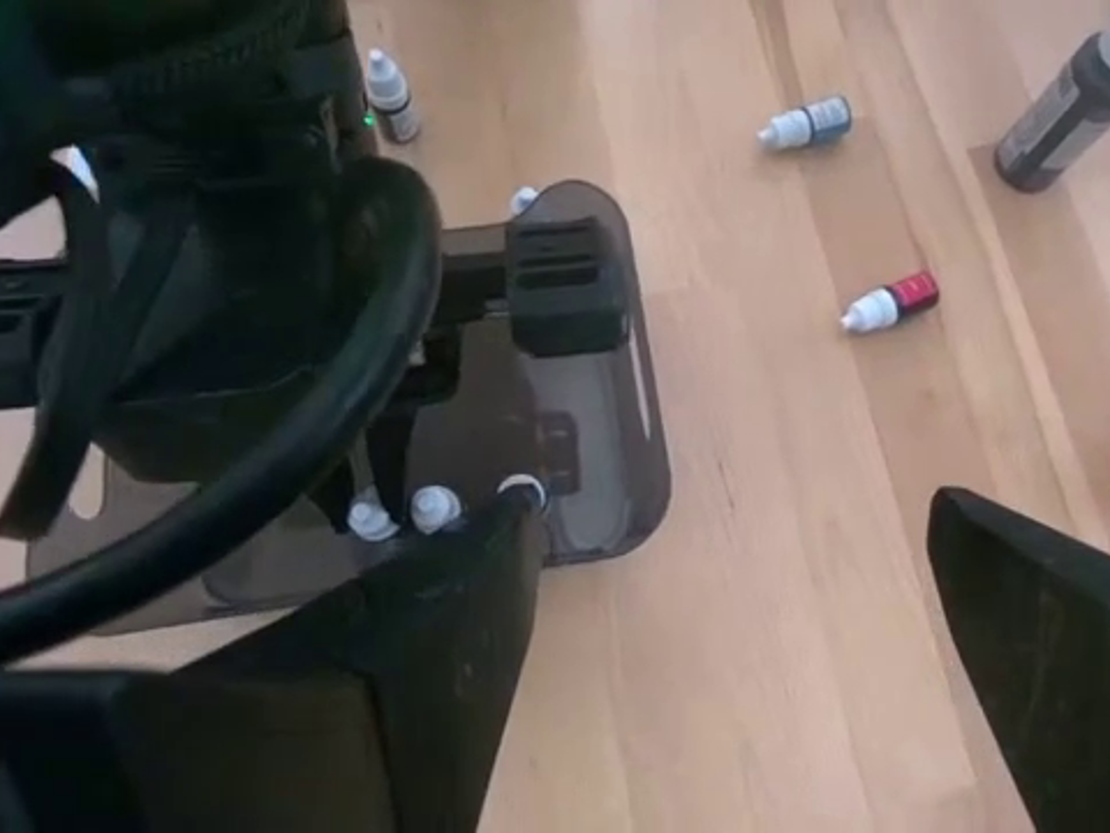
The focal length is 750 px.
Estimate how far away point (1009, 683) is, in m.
0.087
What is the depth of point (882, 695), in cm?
31.2
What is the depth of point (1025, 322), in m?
0.370
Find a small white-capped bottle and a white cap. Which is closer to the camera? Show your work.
Small white-capped bottle: at (389, 93), depth ≈ 33.6 cm
White cap: at (435, 500), depth ≈ 28.5 cm
Depths: 28.5 < 33.6
Closer to the camera: white cap
